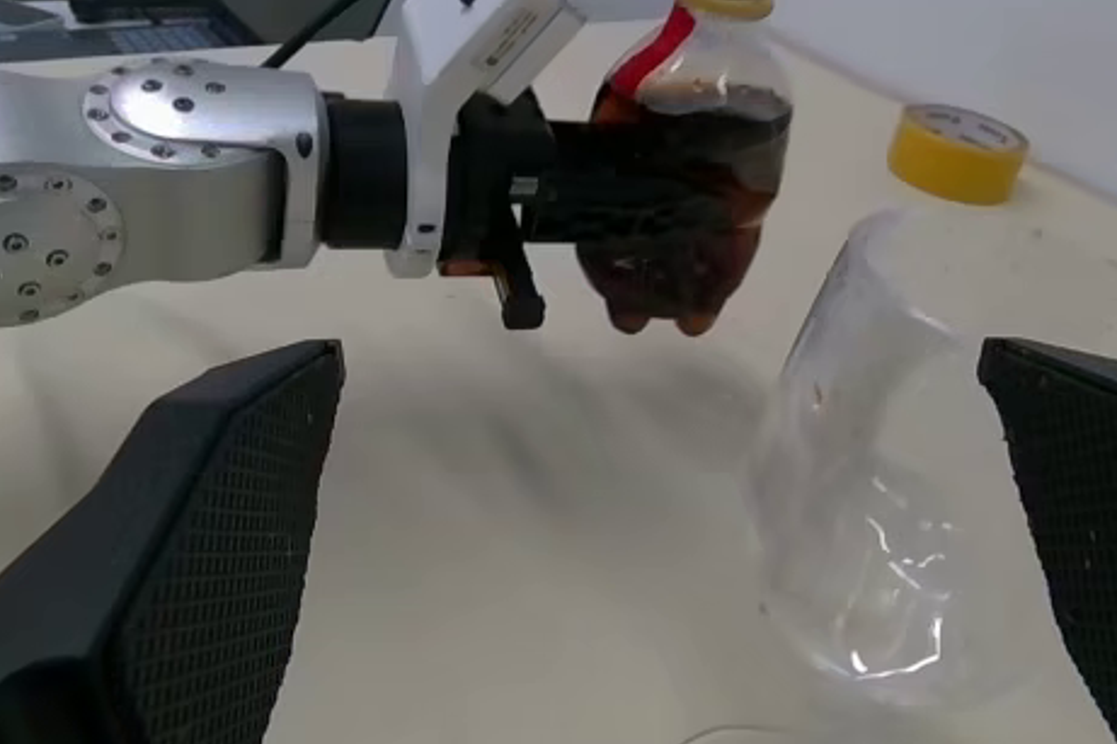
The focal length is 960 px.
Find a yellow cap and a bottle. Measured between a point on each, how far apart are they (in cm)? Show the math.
Yellow cap: pixel (960, 156), depth ≈ 61.5 cm
Bottle: pixel (708, 95), depth ≈ 29.5 cm
Gap in the image plane ≈ 21.3 cm
Depth gap = 61.5 - 29.5 = 32.0 cm
Straight-line distance = √(gap in the image plane² + depth gap²) = √(21.3² + 32.0²) = 38.4 cm
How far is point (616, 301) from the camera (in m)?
0.347
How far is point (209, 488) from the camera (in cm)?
6.9
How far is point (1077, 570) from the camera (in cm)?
8.5
